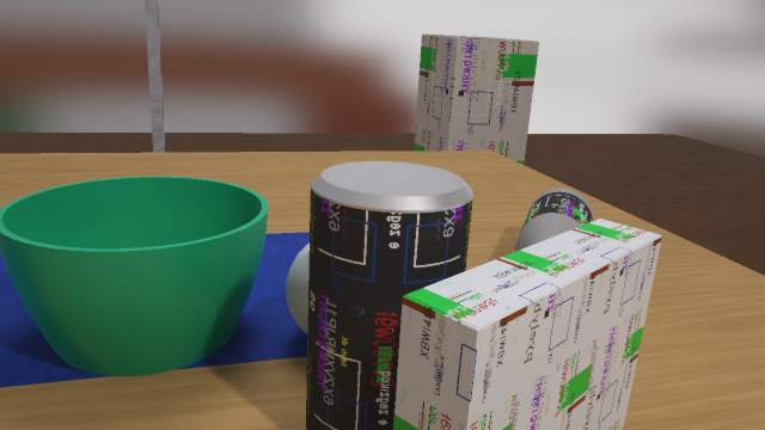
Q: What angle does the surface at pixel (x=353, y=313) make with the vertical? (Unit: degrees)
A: 0
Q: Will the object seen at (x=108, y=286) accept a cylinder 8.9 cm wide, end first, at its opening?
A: Yes
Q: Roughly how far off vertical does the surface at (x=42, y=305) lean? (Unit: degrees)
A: 14
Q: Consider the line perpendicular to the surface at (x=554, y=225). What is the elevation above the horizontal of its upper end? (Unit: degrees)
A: 64
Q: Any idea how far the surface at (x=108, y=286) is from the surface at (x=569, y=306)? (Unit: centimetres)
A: 20.2
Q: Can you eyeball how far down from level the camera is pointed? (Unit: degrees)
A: 17
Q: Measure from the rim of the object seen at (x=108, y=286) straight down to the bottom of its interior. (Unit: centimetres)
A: 7.4
